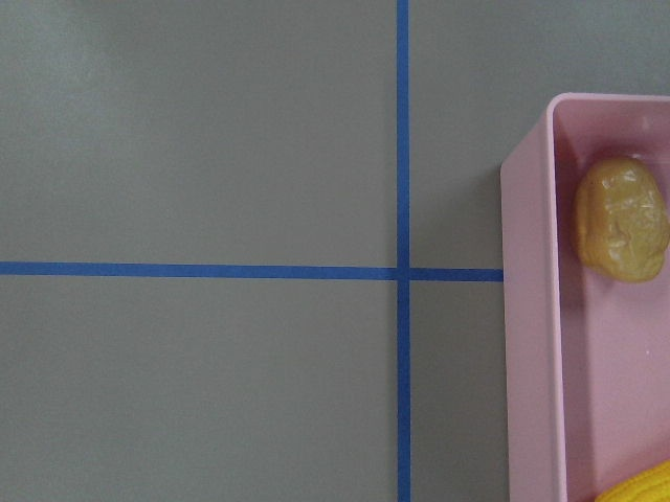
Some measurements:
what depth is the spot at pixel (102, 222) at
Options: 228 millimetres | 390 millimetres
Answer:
390 millimetres
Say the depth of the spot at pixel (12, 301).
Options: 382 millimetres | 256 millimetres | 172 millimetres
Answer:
382 millimetres
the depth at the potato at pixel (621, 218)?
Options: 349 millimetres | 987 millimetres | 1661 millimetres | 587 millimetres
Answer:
349 millimetres
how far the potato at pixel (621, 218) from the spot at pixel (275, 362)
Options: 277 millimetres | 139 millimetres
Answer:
277 millimetres
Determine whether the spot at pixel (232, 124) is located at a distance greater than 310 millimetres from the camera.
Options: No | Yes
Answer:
Yes
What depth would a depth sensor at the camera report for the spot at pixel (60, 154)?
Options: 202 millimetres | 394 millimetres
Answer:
394 millimetres
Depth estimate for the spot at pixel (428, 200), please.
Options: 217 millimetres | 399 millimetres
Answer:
399 millimetres
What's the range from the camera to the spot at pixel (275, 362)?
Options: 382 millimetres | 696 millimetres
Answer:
382 millimetres
